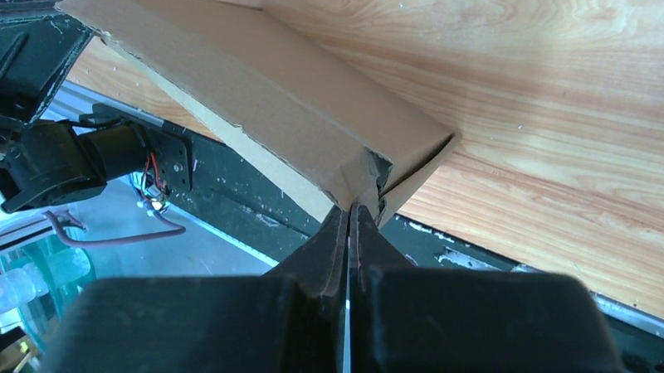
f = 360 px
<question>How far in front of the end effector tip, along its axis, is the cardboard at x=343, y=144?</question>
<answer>31 millimetres in the pointing direction.</answer>
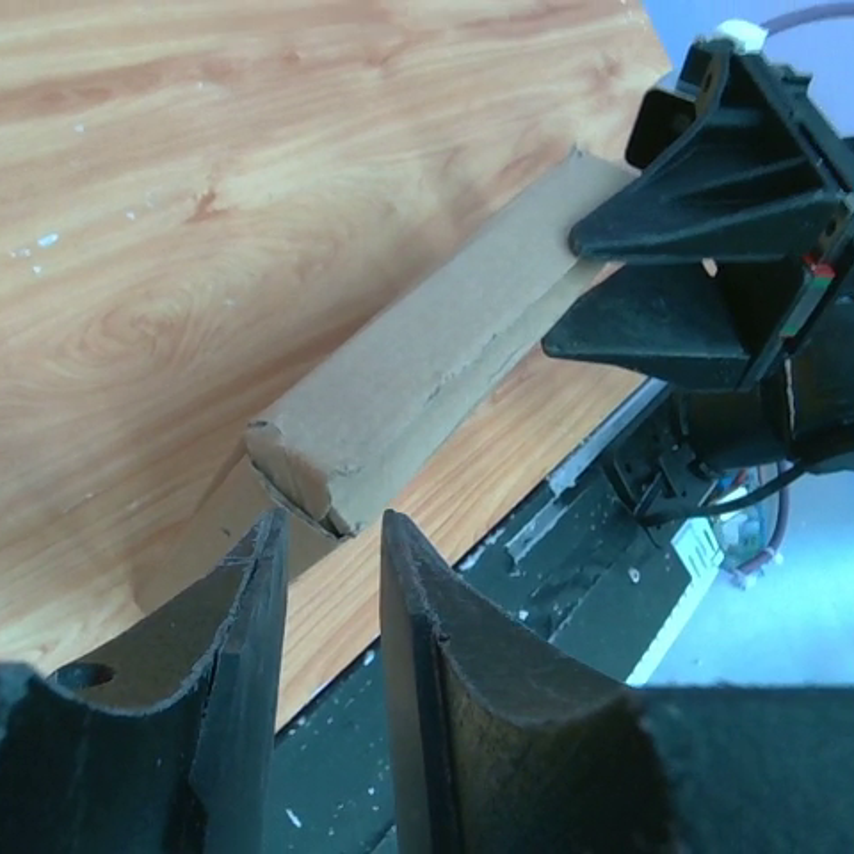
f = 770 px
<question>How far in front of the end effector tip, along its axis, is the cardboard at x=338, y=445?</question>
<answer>32 millimetres in the pointing direction.</answer>
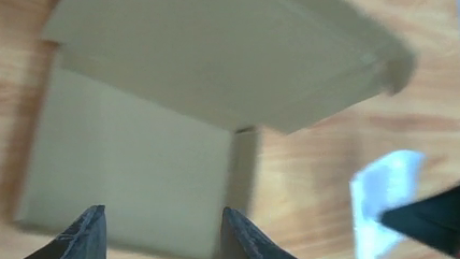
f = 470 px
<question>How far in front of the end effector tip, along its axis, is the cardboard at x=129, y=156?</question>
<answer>176 millimetres in the pointing direction.</answer>
